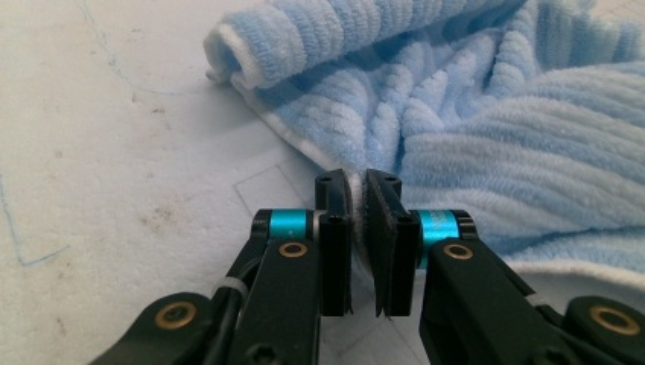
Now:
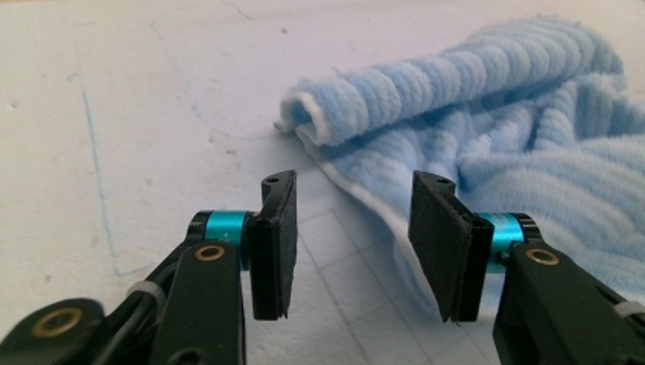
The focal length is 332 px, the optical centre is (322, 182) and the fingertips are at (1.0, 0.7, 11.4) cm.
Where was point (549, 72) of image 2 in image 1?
out of view
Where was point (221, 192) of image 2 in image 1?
[148, 157]
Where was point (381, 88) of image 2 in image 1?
[315, 12]
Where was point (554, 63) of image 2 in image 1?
out of view
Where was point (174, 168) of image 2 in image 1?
[89, 134]
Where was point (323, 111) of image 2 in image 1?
[246, 43]
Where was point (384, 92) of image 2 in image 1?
[319, 16]
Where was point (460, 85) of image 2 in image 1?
[412, 6]
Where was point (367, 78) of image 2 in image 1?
[299, 1]
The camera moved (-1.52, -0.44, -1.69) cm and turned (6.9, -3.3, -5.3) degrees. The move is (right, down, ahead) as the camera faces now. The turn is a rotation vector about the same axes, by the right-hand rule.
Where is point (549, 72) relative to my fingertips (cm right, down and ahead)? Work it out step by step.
Match in image 1: out of view, so can't triangulate
Estimated depth ≈ 19.1 cm
Right of the camera ≈ 13.2 cm
Down from the camera ≈ -6.4 cm
Offset = (right, down, depth) - fingertips = (13.2, -6.4, 19.1) - (1.0, 0.7, 11.4) = (12.2, -7.1, 7.7) cm
Between the fingers? no
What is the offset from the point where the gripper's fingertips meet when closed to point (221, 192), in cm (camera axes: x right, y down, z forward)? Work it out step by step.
Match in image 1: (148, 157)
Lens distortion: small
Without the rotation = (148, 157) rotated by (-6.9, 3.3, 5.3) degrees = (173, 183)
Parallax in x = 173 - 221 = -48 px
Pixels from centre = 173 - 322 = -149 px
Depth = (focal length * move right - pixels from centre * move ahead) / parallax = (332 * (-1.52) - (-149) * (-1.69)) / (-48) = (-504.64 - 251.81) / (-48) = -756.45 / (-48) = 15.8 cm
Right of the camera = (x - centre x) * depth / focal length = (221 - 322) * 15.8 / 332 = -4.8 cm
Down from the camera = (y - centre y) * depth / focal length = (192 - 182) * 15.8 / 332 = 0.5 cm
Offset = (right, down, depth) - fingertips = (-4.8, 0.5, 15.8) - (1.0, 0.7, 11.4) = (-5.8, -0.2, 4.4) cm
Between the fingers? no
